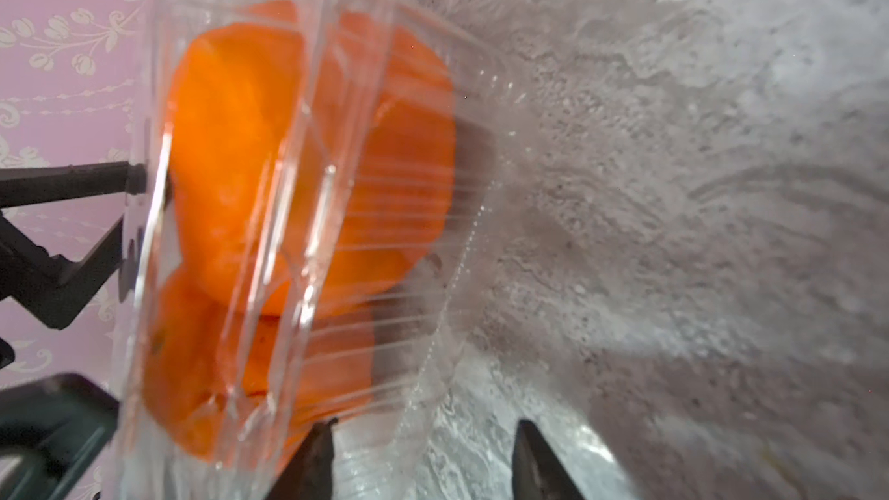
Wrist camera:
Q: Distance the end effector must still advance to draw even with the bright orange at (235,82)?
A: Looks like 24 millimetres.
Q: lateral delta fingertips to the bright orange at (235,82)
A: Around 36 millimetres left.
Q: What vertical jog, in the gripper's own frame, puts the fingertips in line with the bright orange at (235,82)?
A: Go 68 millimetres up.
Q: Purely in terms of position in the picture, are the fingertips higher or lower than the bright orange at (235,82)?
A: In the picture, the fingertips appear lower than the bright orange at (235,82).
